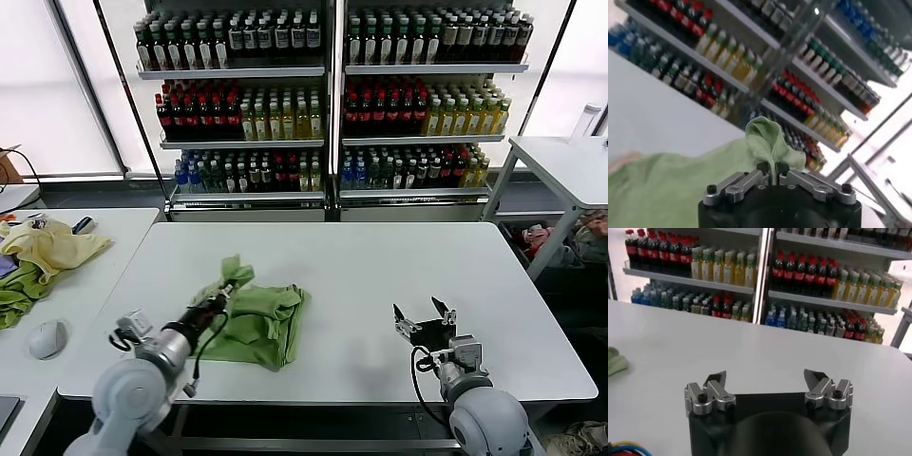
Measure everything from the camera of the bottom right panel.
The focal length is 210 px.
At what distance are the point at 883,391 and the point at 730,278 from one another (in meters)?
1.205

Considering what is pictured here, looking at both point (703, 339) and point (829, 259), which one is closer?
point (703, 339)

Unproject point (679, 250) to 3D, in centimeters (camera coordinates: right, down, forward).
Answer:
(-52.5, -59.7, 137.2)

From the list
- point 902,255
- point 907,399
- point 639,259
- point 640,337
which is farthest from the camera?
point 639,259

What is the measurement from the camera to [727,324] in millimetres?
612

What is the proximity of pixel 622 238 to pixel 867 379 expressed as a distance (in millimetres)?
2526

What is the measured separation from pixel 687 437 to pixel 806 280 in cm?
126.8

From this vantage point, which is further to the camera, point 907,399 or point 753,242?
point 753,242

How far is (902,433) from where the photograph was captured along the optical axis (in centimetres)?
32.1

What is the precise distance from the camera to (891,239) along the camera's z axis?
123.7 centimetres

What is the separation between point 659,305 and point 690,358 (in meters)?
1.254

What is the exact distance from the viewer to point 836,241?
1232mm

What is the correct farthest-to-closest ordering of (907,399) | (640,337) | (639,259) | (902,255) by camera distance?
(639,259) > (902,255) > (640,337) > (907,399)

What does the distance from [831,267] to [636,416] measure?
4.382 ft

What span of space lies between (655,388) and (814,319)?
1253 mm

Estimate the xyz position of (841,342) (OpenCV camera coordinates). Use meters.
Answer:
(0.244, 0.003, 0.600)

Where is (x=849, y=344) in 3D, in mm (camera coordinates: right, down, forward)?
(268, 7, 602)

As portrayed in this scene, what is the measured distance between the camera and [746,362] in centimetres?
45.6

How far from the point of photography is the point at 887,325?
1802 millimetres

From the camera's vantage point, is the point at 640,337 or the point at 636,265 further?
the point at 636,265

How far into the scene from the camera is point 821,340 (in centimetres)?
60.2

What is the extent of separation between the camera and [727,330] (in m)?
0.583

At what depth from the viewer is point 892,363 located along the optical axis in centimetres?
53.0
